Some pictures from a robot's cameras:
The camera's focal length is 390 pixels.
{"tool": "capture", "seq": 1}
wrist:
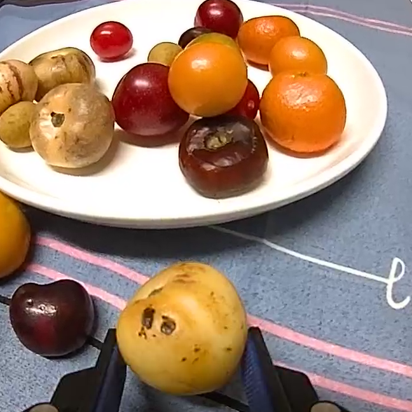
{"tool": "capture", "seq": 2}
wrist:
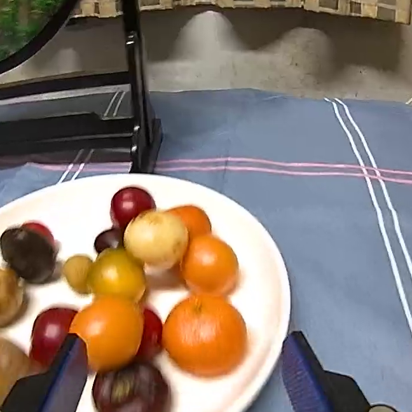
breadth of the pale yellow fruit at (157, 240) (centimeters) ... 3.7
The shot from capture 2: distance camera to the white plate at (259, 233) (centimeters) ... 26.2
